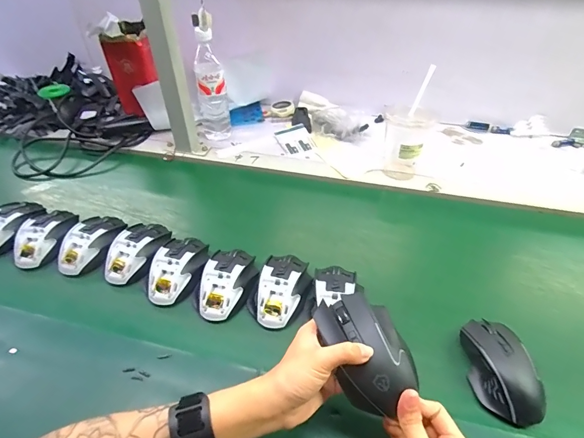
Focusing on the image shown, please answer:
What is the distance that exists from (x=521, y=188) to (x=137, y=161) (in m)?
0.766

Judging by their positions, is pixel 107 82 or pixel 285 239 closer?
pixel 285 239

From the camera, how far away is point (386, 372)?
1.099 feet

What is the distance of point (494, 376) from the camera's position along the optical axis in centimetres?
40.5

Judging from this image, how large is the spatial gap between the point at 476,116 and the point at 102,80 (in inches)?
36.37

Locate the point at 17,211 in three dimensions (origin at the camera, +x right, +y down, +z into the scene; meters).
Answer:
(-0.450, -0.012, 0.604)

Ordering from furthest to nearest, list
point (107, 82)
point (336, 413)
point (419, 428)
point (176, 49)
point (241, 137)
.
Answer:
point (107, 82)
point (241, 137)
point (176, 49)
point (336, 413)
point (419, 428)

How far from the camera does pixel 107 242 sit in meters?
0.563

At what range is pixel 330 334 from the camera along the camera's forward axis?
0.366m

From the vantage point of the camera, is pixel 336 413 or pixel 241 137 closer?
pixel 336 413

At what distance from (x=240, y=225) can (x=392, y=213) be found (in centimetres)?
31.0

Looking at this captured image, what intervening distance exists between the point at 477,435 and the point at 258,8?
0.854 m

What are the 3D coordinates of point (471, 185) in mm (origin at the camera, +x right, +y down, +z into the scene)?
(343, -63, 705)

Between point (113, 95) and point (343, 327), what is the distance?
84.8 centimetres

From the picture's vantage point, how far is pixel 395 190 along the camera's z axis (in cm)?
70.9

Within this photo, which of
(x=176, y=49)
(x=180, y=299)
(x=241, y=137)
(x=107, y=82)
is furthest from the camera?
(x=107, y=82)

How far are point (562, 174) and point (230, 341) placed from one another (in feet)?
2.315

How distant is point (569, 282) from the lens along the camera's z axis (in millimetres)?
540

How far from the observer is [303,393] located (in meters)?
0.327

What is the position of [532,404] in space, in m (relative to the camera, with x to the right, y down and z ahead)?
(0.252, 0.194, 0.386)

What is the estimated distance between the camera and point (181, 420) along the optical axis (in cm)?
31.8

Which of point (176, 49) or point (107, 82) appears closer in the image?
point (176, 49)

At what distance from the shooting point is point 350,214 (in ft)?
2.413
